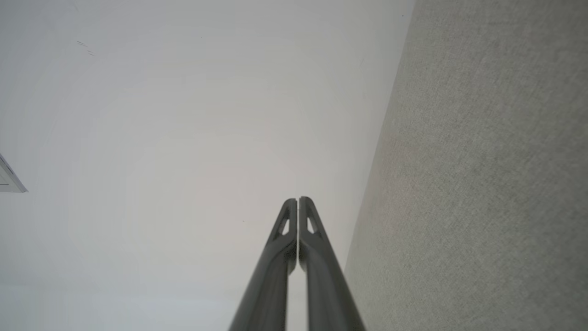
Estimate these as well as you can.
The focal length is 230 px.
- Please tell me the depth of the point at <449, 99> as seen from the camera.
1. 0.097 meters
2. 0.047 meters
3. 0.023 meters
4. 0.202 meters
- 4.
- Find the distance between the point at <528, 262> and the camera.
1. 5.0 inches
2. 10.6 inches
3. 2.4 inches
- 1.
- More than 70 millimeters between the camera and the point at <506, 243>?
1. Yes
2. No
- 1.
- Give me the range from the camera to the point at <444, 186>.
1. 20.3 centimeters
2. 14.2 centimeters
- 1.
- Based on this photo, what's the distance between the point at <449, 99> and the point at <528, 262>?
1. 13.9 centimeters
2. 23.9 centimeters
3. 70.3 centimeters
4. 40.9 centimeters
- 1.
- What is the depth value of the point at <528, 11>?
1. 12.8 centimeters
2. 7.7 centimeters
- 1.
